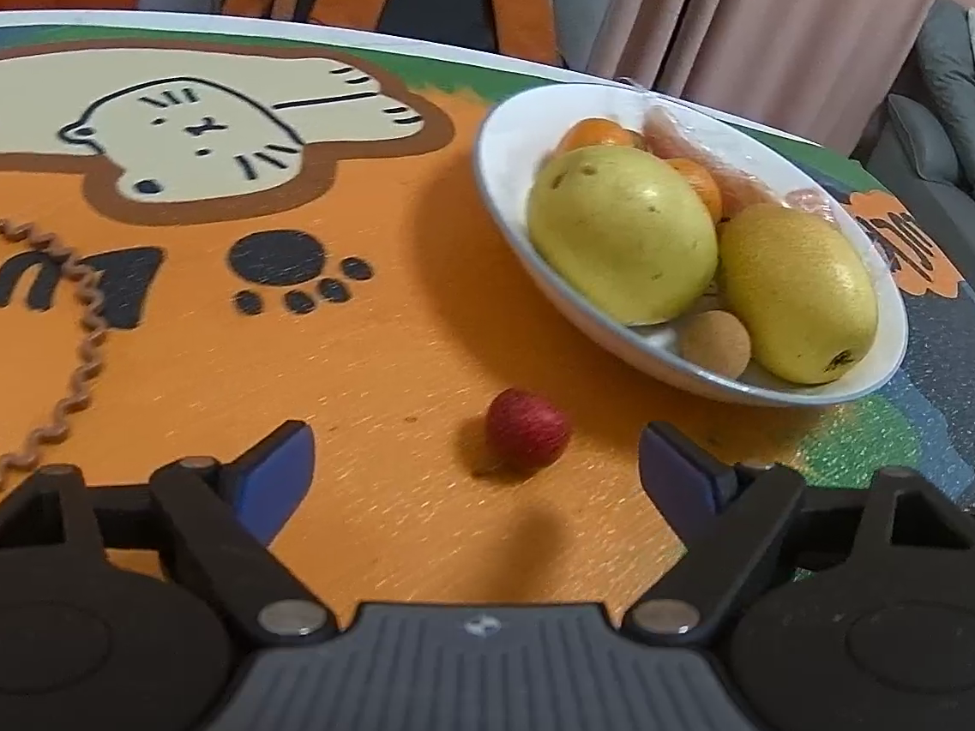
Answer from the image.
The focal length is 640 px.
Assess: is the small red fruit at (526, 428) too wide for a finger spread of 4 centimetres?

nope

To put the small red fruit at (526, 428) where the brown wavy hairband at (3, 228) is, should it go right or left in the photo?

left

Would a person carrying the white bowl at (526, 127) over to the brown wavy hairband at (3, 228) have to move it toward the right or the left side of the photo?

left

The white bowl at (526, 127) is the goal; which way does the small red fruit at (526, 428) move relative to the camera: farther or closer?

farther

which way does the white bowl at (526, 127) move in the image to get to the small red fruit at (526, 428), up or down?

down

